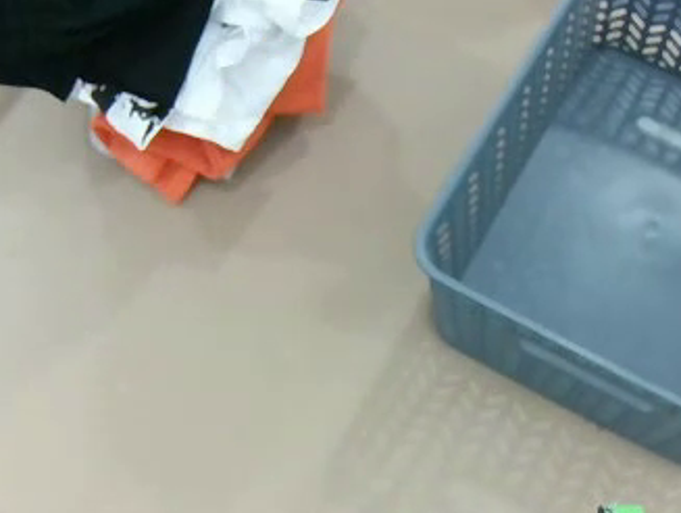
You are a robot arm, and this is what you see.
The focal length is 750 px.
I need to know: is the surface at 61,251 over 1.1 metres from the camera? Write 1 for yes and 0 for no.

0

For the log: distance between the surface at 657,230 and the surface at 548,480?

About 0.192 metres.

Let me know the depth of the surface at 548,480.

About 0.441 metres.

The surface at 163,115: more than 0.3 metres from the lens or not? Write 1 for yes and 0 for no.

1

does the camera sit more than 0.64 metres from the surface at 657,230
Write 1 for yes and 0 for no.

0

